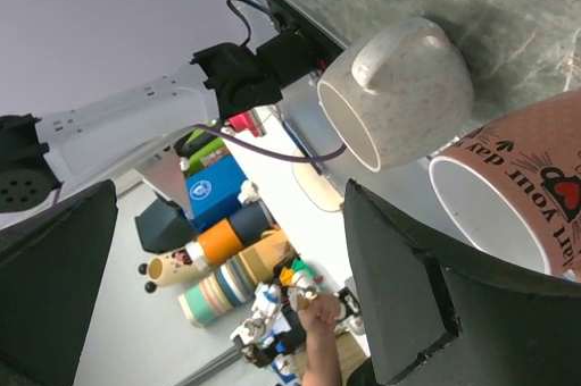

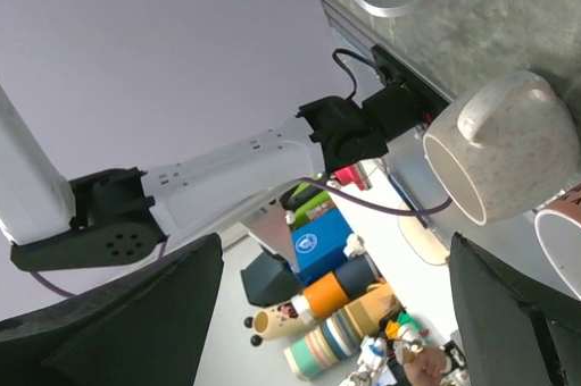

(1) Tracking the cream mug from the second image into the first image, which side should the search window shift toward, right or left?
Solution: left
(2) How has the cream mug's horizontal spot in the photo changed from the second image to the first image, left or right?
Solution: left
